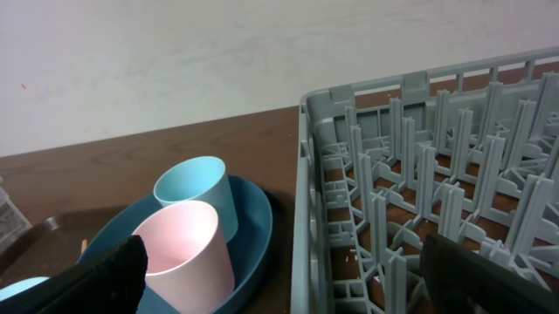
With the gripper as reference, the plate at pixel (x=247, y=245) sits to the left.
The pink cup sits 5.0 inches from the gripper's fingertips.
For the fingertips to be even with the plate, the arm must advance 6.5 inches.
